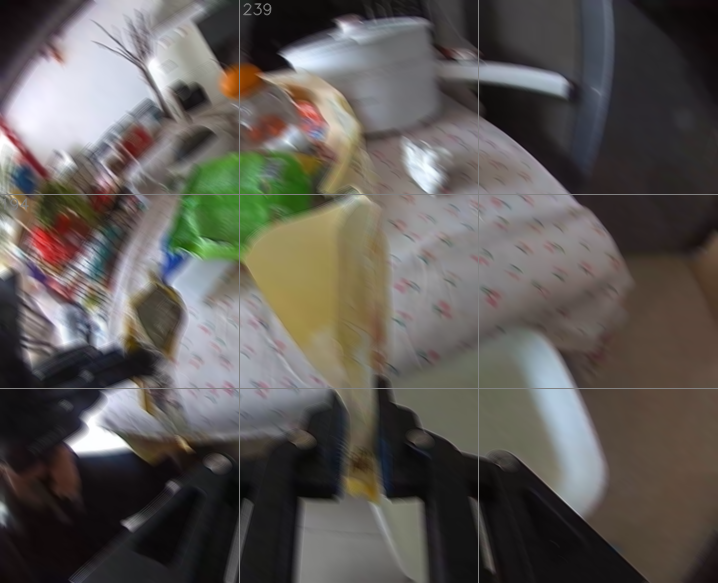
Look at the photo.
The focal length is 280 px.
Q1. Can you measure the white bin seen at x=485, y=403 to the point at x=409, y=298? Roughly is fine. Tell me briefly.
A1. ~21 cm

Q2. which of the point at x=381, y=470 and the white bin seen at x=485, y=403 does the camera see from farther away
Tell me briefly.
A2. The white bin seen at x=485, y=403.

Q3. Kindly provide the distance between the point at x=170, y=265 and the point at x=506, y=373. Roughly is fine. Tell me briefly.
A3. Looks like 47 cm.

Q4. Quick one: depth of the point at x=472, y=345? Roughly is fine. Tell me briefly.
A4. The depth is 21 cm.

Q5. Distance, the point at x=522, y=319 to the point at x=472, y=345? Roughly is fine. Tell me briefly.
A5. I get 5 cm.

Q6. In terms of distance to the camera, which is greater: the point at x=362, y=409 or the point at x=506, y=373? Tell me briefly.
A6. Probably the point at x=506, y=373.

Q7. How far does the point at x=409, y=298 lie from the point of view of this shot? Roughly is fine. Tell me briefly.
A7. Close to 24 cm.

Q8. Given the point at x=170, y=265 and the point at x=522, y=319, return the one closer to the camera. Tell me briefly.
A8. I'd say the point at x=522, y=319.

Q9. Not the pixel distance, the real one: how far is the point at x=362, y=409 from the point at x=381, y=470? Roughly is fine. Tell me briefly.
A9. Estimated: 3 cm.

